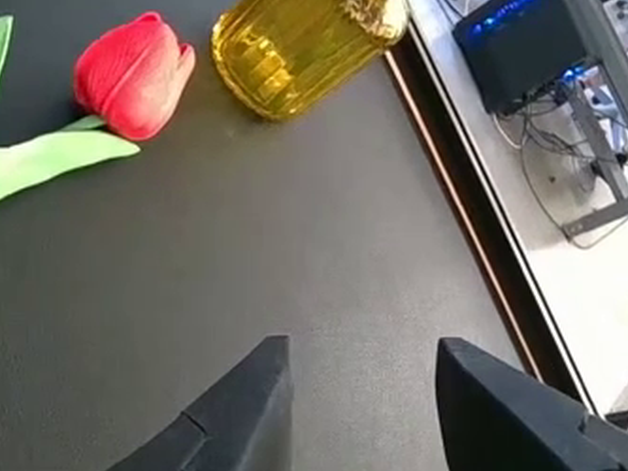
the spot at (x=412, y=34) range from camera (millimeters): 416
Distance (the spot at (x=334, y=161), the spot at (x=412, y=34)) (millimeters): 140
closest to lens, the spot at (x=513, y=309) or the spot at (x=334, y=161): spot at (x=334, y=161)
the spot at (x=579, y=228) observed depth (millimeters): 2908
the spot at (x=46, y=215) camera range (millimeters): 202
